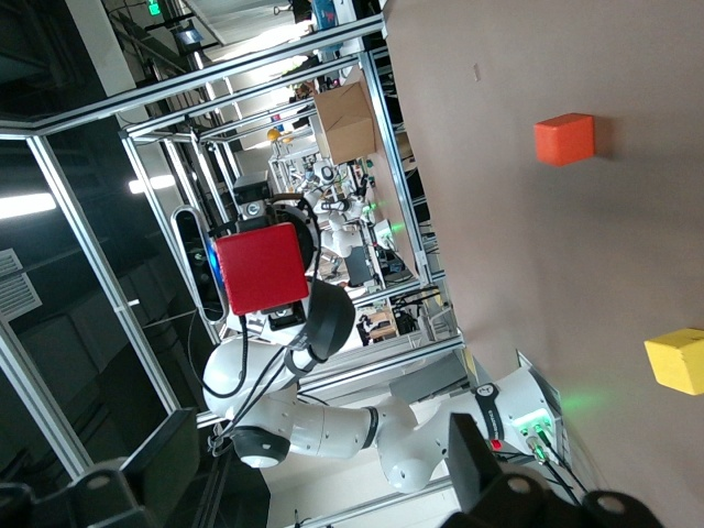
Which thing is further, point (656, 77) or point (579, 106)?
point (579, 106)

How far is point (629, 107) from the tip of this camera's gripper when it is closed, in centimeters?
46.2

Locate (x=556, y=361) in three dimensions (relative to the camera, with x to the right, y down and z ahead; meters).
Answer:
(0.393, 0.187, 0.828)

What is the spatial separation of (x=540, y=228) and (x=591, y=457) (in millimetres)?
457

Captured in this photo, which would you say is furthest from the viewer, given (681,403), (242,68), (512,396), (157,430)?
(242,68)

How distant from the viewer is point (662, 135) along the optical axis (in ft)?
1.339

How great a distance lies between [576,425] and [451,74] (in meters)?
0.755

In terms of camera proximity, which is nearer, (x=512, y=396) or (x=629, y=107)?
(x=629, y=107)

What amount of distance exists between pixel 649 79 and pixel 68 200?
5.157ft

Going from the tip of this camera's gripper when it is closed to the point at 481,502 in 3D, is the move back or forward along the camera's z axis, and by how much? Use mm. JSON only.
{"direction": "back", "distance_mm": 63}

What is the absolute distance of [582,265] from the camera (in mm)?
623

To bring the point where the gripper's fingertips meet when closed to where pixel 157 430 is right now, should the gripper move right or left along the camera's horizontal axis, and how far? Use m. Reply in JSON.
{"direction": "left", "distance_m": 0.051}

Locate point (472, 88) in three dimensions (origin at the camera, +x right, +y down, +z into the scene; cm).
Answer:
(22.6, -34.2, 81.6)

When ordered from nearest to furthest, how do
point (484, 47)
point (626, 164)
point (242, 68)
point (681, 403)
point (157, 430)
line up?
point (157, 430) → point (626, 164) → point (681, 403) → point (484, 47) → point (242, 68)

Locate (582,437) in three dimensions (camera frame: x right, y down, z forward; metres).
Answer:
(0.440, 0.332, 0.816)

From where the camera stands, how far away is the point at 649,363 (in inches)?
21.26

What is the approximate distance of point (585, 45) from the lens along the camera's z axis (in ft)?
1.553

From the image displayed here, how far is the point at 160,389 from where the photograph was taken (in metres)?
1.596

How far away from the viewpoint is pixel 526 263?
0.826 metres

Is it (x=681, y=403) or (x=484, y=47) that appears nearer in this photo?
(x=681, y=403)

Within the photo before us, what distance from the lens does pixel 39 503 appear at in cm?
10.6

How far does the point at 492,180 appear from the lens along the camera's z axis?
2.843ft

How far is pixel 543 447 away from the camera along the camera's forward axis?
0.925m

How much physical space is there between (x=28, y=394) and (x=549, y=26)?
50.04 inches

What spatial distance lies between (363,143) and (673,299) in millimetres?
2053

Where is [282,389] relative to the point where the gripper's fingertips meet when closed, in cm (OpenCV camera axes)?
(-11.0, 14.7, 54.4)

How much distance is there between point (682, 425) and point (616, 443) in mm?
204
